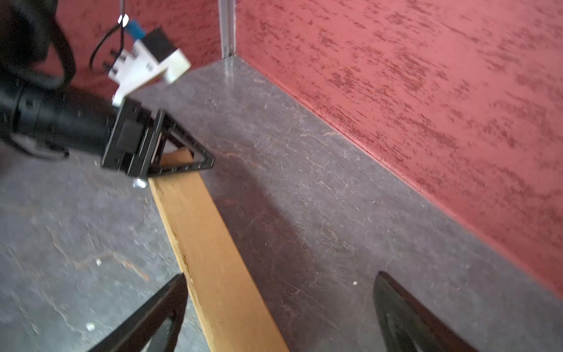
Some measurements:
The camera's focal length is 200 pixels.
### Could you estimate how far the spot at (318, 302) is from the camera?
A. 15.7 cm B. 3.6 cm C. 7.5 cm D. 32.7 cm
D. 32.7 cm

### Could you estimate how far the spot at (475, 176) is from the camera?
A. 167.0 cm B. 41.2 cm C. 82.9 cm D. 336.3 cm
B. 41.2 cm

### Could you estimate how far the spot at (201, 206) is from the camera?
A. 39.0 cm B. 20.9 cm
B. 20.9 cm

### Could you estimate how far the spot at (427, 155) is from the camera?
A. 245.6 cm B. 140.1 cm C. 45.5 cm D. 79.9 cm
C. 45.5 cm

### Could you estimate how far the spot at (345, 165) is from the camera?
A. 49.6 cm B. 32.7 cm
A. 49.6 cm

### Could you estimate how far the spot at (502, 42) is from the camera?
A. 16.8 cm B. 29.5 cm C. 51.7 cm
B. 29.5 cm

